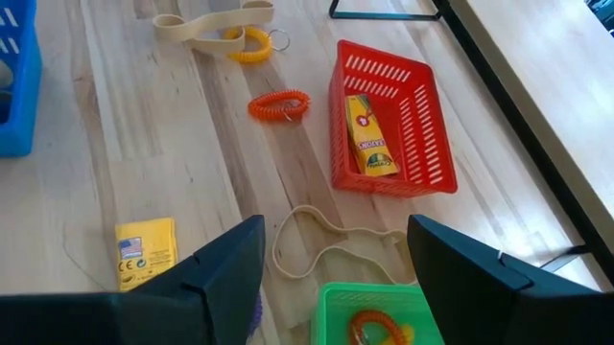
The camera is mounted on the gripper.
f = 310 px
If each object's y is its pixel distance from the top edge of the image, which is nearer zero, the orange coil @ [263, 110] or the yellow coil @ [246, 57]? The yellow coil
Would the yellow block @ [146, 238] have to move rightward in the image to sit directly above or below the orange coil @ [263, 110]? Yes
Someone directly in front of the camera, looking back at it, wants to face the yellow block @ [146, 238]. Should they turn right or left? Right
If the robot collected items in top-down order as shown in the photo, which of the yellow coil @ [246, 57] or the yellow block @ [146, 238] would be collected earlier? The yellow coil
